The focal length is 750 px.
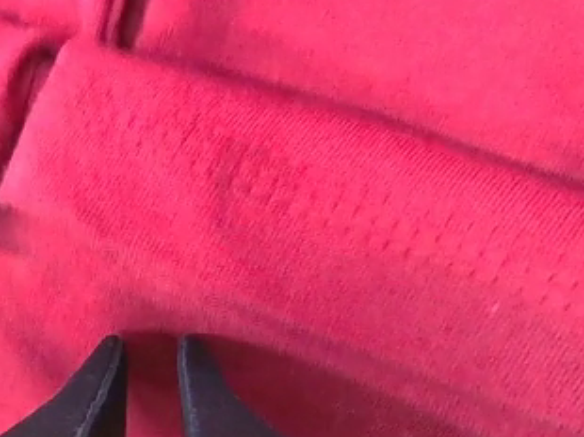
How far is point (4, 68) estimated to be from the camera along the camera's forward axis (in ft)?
0.434

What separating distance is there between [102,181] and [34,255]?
38 mm

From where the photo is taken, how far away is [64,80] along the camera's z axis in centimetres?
12.7

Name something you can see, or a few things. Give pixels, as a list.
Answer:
- folded hem band [324,204]

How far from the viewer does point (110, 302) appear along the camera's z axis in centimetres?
14.9

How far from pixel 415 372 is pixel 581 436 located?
0.084 feet

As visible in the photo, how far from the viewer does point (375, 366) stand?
0.127 metres

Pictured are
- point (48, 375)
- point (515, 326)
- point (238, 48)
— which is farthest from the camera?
point (48, 375)

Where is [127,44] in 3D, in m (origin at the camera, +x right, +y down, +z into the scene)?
(-0.031, -0.033, 0.139)

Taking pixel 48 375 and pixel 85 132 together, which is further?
pixel 48 375

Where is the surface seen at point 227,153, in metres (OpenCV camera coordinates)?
(-0.011, -0.011, 0.122)

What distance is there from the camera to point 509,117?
12.3cm

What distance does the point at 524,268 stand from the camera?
112 millimetres

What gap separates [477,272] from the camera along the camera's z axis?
0.113 meters

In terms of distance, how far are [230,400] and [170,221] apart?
32 millimetres

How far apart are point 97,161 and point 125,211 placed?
10 millimetres

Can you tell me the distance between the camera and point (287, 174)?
0.120m

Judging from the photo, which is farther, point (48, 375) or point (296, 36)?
point (48, 375)
